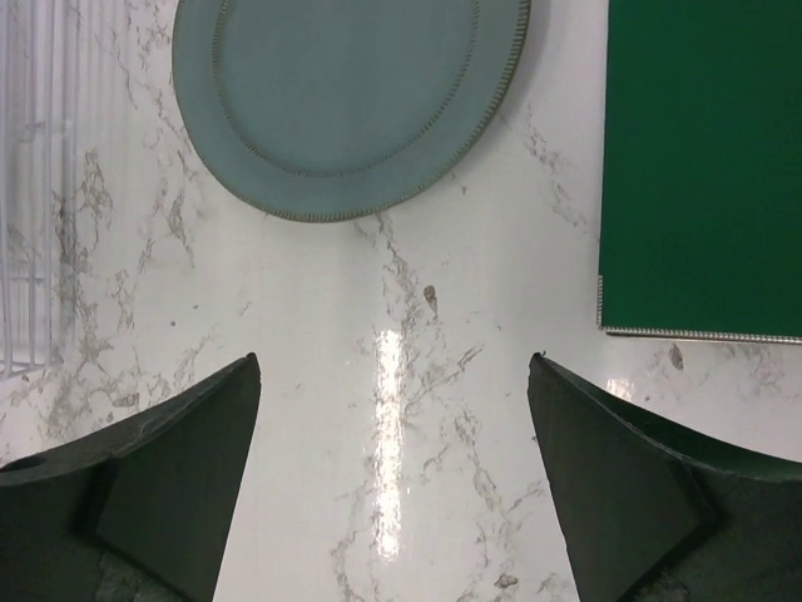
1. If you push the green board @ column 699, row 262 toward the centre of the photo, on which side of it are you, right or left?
right
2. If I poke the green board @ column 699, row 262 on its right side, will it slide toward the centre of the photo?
yes
